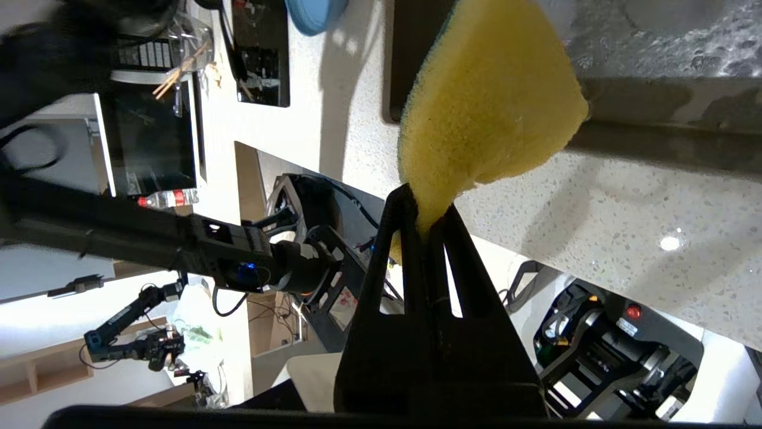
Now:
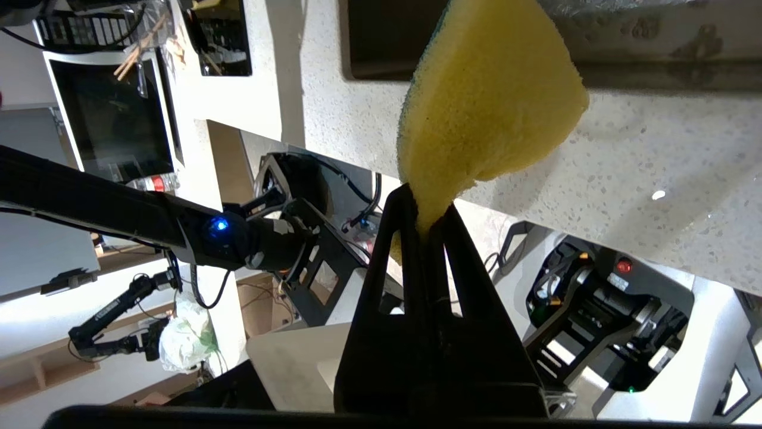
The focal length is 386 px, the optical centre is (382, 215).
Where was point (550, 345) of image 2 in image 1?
[556, 386]
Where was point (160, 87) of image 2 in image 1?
[192, 107]
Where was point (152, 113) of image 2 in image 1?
[180, 130]
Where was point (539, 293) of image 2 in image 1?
[547, 332]
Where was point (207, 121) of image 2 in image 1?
[235, 143]
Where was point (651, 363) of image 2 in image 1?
[658, 413]
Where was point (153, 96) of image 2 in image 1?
[185, 115]
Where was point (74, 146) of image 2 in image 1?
[106, 157]
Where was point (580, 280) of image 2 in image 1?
[588, 322]
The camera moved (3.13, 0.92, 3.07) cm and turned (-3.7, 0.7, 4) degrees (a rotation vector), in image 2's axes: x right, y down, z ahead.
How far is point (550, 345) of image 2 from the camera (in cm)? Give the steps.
In image 1: (556, 386)
Lens distortion: small
Corrected for the turn = (556, 386) rotated by (3.7, -0.7, -4) degrees = (556, 344)
Shift in x = 556 − 550 = 6 px, too small to triangulate
Depth by eye ≈ 92.9 cm
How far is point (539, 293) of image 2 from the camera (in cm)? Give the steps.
In image 1: (547, 332)
Lens distortion: small
Corrected for the turn = (547, 332) rotated by (3.7, -0.7, -4) degrees = (546, 293)
Shift in x = 546 − 539 = 7 px, too small to triangulate
Depth by eye ≈ 104.0 cm
